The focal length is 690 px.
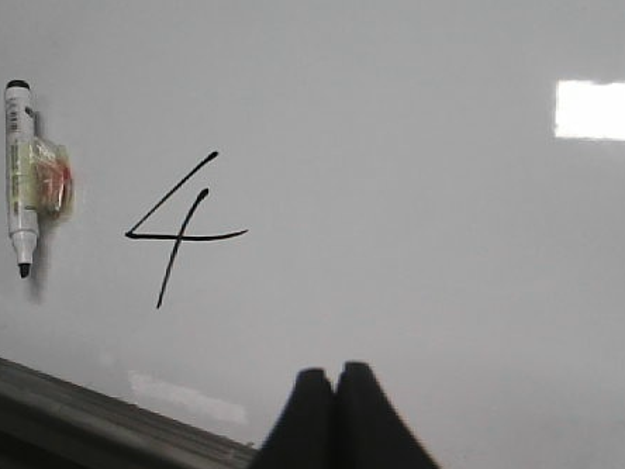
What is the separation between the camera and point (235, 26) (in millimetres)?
408

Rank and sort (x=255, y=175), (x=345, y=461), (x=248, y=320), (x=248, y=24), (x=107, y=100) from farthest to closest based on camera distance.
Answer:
(x=107, y=100)
(x=248, y=24)
(x=255, y=175)
(x=248, y=320)
(x=345, y=461)

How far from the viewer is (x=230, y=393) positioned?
0.334 m

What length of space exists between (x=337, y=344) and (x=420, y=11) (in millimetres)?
175

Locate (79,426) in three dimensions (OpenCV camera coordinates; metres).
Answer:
(-0.119, 0.098, 0.359)

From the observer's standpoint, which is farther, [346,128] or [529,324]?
[346,128]

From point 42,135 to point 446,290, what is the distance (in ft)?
0.943

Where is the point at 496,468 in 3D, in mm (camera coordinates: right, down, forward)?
(73, 93, 273)

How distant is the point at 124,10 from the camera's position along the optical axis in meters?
0.453

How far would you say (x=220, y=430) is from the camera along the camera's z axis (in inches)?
13.00

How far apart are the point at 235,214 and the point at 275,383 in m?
0.094

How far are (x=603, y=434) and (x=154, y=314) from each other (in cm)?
22.4

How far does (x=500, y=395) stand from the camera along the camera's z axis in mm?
281

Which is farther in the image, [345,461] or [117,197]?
[117,197]

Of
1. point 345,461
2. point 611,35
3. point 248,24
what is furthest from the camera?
point 248,24

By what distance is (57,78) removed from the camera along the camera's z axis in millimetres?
462

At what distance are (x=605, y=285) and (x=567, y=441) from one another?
0.210 feet

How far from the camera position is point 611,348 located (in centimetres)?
26.9

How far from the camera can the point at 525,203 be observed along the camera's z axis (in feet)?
0.991

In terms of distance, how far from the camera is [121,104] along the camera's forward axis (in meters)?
0.429

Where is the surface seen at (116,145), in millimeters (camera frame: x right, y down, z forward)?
(-118, -53, 421)

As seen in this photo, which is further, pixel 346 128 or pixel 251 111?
pixel 251 111

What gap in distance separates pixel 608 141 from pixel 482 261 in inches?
2.93
